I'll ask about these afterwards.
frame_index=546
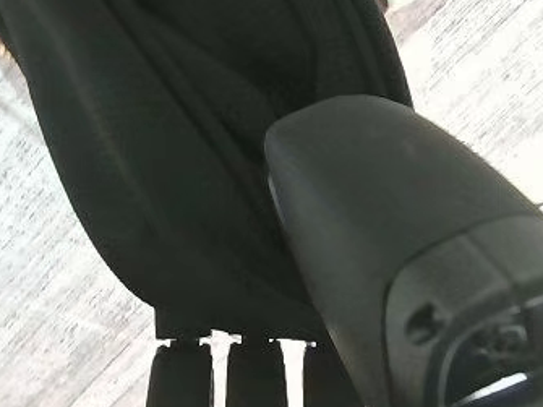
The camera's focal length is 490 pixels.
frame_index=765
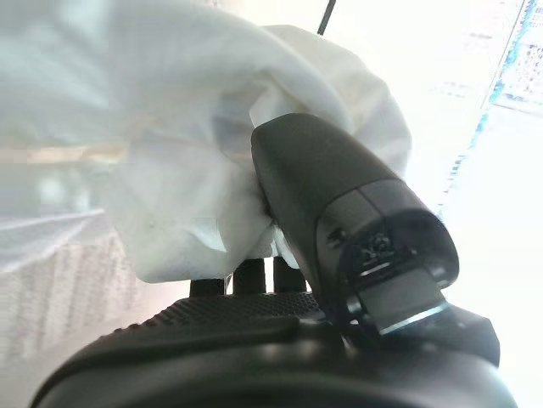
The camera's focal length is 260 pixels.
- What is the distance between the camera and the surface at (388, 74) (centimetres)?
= 194.0
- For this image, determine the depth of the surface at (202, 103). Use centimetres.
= 10.2
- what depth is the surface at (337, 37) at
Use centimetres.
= 226.0
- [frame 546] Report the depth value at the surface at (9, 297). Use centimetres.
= 96.1
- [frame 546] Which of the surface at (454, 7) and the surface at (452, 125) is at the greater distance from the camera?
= surface at (452, 125)
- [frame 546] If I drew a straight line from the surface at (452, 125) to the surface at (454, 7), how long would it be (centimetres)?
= 28.1
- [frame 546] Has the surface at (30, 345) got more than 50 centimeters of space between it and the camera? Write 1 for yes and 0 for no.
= 1
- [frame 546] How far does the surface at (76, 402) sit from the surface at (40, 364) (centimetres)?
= 18.2
